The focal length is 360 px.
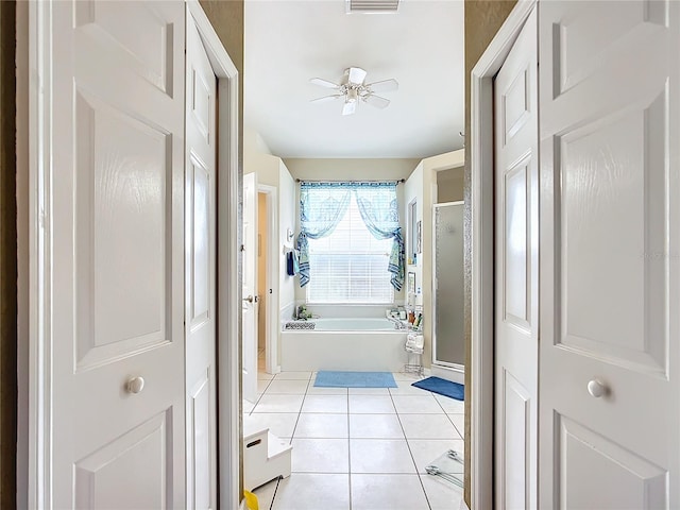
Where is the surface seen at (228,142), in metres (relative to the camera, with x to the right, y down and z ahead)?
(-0.46, -0.46, 1.49)

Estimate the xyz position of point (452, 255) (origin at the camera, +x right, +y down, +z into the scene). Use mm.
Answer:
(1206, 6, 3855)

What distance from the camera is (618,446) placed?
0.77 m

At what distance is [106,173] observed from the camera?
2.54 ft

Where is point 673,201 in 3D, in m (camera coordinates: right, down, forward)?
(0.61, -0.10, 0.66)

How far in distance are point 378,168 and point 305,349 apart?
9.41 ft

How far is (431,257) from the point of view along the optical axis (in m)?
3.99

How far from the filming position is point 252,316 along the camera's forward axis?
10.7ft

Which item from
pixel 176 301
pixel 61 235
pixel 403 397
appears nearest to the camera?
pixel 61 235

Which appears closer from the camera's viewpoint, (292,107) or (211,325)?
(211,325)

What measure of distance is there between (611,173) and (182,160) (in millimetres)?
1094

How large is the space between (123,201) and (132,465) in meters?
0.63

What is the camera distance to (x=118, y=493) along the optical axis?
0.81m

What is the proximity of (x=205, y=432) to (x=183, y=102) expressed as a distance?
45.4 inches

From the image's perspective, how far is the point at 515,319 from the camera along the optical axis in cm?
126

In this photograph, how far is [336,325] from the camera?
4953mm

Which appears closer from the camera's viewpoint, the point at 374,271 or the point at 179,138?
the point at 179,138

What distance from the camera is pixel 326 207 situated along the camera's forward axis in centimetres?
532

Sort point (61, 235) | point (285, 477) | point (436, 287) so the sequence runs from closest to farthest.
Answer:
point (61, 235) → point (285, 477) → point (436, 287)

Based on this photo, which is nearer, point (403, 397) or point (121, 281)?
point (121, 281)

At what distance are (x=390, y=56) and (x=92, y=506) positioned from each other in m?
2.97

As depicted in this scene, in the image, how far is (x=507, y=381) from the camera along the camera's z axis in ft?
4.36

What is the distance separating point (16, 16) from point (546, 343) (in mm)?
1374
